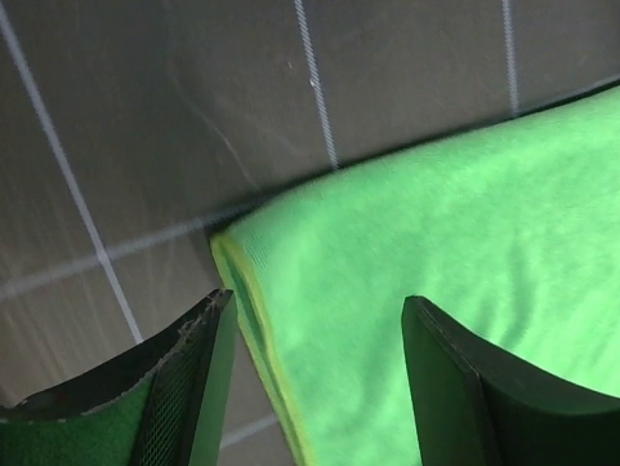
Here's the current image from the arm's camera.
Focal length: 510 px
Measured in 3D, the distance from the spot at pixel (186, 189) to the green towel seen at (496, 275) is 170 millimetres.
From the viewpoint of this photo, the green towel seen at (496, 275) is 271 millimetres away.
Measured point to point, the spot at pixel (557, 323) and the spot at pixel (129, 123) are 258 millimetres apart.
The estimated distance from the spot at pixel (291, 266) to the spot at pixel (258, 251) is 22 millimetres.
